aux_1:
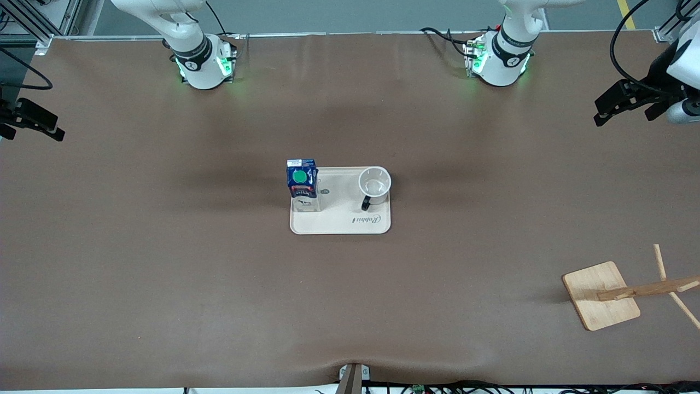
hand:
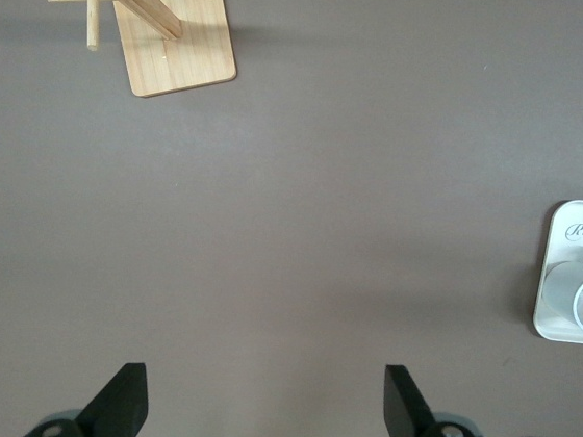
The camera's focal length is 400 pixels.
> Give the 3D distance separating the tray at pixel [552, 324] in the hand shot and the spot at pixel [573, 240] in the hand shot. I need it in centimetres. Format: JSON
{"value_cm": 13.4}
